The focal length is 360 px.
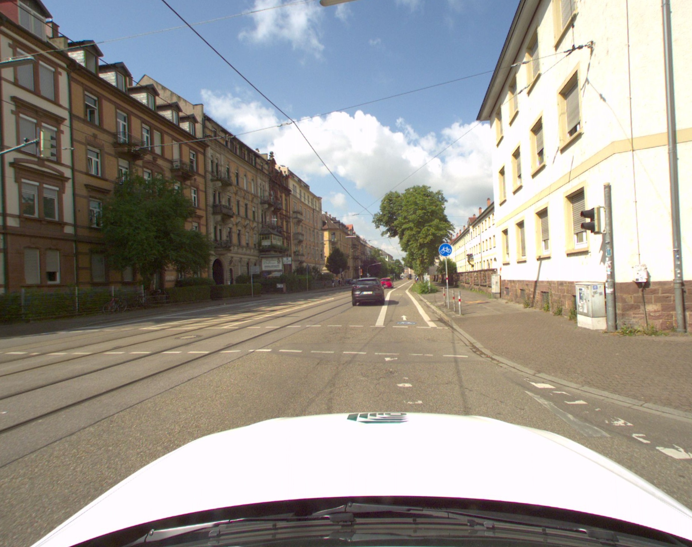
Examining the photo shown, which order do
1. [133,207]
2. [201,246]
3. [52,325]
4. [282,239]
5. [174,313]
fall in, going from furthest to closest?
[282,239] > [201,246] > [133,207] > [174,313] > [52,325]

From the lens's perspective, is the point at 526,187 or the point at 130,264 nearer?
the point at 526,187

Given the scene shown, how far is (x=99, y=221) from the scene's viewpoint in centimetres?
2306

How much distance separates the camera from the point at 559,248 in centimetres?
1076

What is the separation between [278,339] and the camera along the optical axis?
30.7 ft

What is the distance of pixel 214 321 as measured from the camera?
1537cm

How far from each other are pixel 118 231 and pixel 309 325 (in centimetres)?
1650

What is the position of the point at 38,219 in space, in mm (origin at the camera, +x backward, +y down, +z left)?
(-22166, -3047, 17499)

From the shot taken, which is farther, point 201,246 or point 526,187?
point 201,246

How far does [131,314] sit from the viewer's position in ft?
68.4

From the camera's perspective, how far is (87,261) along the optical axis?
25.4 metres

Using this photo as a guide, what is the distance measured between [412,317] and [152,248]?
697 inches

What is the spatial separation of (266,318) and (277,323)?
6.71 ft

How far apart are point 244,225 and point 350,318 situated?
1463 inches

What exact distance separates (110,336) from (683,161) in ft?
50.9

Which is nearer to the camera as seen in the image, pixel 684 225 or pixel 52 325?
pixel 684 225

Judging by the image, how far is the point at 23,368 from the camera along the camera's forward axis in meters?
7.60

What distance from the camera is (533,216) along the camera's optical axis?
12981 millimetres

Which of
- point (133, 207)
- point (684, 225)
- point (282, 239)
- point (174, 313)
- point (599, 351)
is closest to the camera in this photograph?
point (599, 351)

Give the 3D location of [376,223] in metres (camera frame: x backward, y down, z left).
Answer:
(-46.23, -6.29, -4.07)

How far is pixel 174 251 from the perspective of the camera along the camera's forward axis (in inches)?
981

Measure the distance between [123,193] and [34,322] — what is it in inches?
385

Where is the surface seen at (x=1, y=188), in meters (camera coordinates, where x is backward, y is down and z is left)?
(-20.77, -4.45, 18.21)
